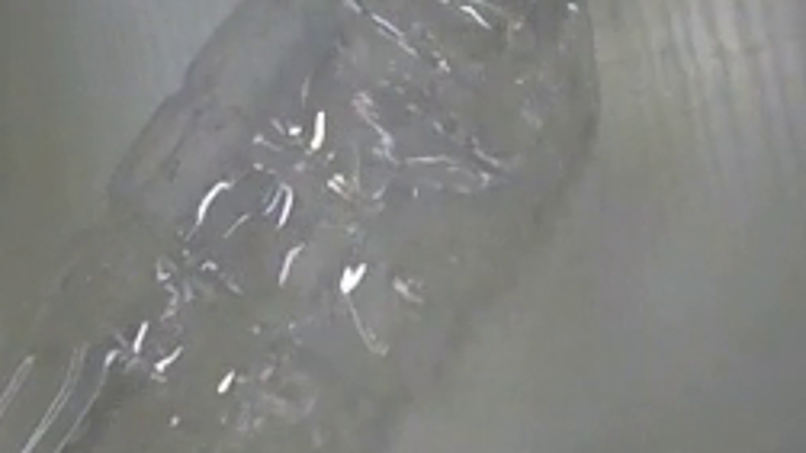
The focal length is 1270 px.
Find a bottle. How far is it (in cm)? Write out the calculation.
Location: (361, 159)
Endpoints: (129, 159), (428, 376)
Apparent size = sqrt((428 - 129)^2 + (376 - 159)^2) = 369 px
True size: about 8.0 cm
Distance = focal length * true size / apparent size = 1270 * 8.0 / 369 = 27.5 cm
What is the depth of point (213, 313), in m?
0.271
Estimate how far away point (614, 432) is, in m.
0.251
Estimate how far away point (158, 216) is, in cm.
27.4
